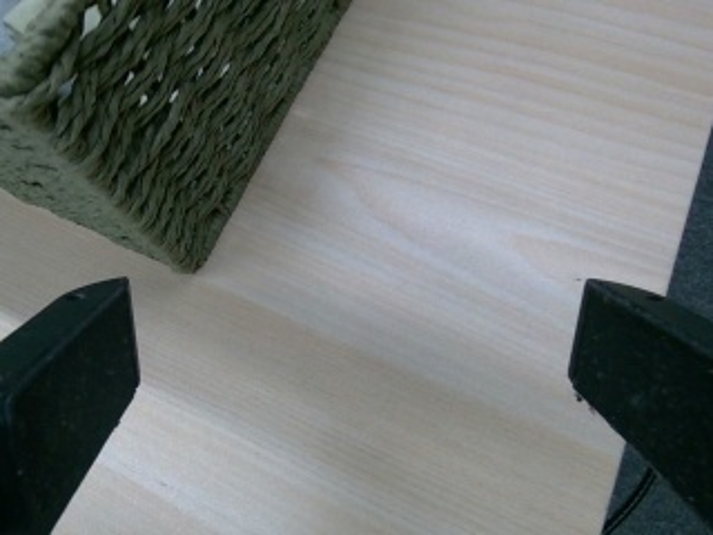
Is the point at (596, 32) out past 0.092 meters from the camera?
Yes.
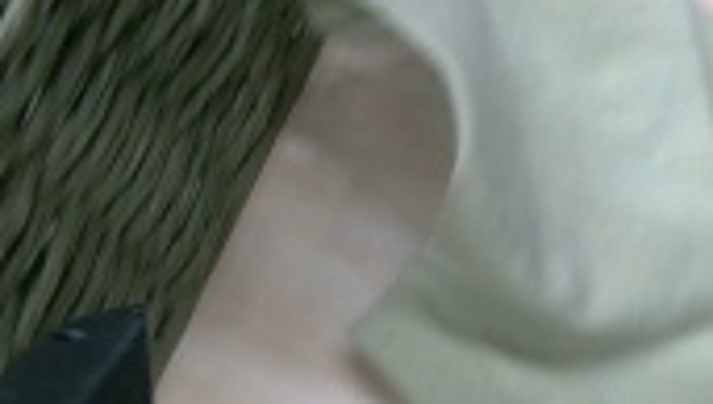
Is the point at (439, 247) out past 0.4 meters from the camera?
No.
